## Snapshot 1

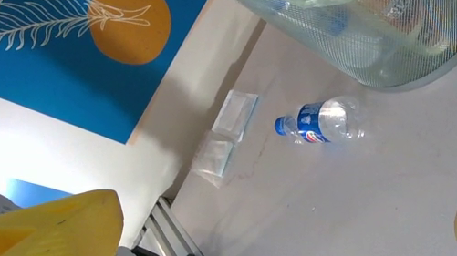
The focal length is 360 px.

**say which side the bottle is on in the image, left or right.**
right

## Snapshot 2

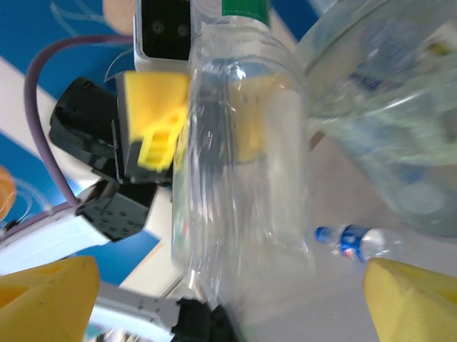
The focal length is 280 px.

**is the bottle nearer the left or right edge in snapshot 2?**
right

